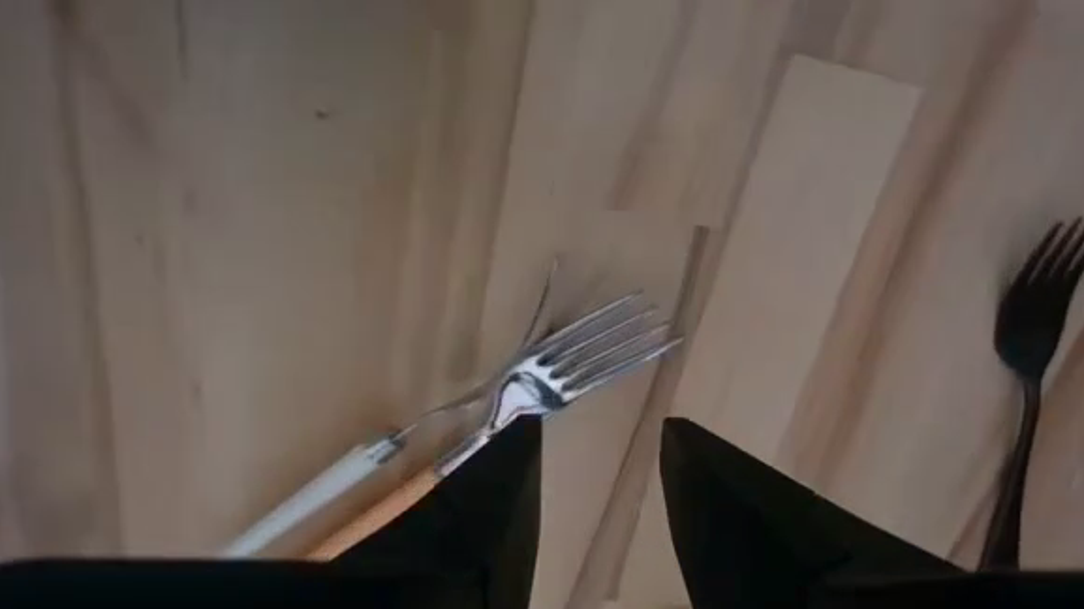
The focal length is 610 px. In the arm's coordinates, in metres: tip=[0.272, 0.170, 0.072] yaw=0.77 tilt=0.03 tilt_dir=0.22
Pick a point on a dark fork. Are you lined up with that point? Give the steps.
Dark fork: pixel (1032, 312)
Where the gripper would land: (584, 307)
Offset right in the picture ≈ 0.151 m
Offset up in the picture ≈ -0.005 m
Picture right, in the arm's axes = (cos(yaw), sin(yaw)) = (cos(0.77), sin(0.77)) = (0.718, 0.696)
Picture up, in the arm's axes = (-sin(yaw), cos(yaw)) = (-0.696, 0.718)
Move = offset right × picture right + offset up × picture up = 0.151 × (0.718, 0.696) + (-0.005) × (-0.696, 0.718) = (0.112, 0.102) m
Target = tip + move = (0.272, 0.170) + (0.112, 0.102) = (0.384, 0.272) m
Length of the move = √(0.112² + 0.102²) = 0.151 m
Lined up (within 0.02 m)? 0.151 ≥ 0.02, so no
